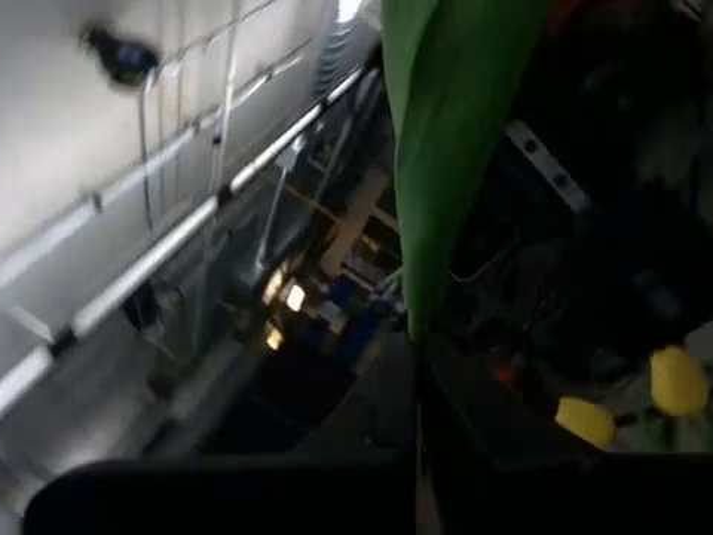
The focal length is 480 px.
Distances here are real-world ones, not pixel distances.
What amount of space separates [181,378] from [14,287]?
6.907ft

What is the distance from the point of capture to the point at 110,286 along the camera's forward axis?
368.8cm

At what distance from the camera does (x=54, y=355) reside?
3440 mm

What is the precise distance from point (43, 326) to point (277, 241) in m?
2.146

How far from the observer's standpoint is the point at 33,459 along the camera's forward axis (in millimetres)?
3994

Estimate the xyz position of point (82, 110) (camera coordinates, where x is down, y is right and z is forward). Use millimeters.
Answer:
(-897, -1563, 2830)

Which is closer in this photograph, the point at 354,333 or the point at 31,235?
the point at 31,235

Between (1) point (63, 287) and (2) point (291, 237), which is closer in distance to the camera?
(1) point (63, 287)

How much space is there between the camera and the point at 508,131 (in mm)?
213

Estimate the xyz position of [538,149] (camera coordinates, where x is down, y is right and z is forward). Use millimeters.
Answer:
(-52, 81, 208)

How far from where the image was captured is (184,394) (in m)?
4.831

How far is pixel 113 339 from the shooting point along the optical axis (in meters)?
4.192

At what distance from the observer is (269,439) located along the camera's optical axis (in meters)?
3.949

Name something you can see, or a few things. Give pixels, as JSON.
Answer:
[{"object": "leaf", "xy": [447, 134]}]

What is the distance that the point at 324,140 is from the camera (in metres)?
5.029

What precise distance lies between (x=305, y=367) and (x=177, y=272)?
1.515 meters

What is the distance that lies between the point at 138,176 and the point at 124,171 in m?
0.118

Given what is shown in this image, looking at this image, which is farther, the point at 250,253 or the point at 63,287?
the point at 250,253
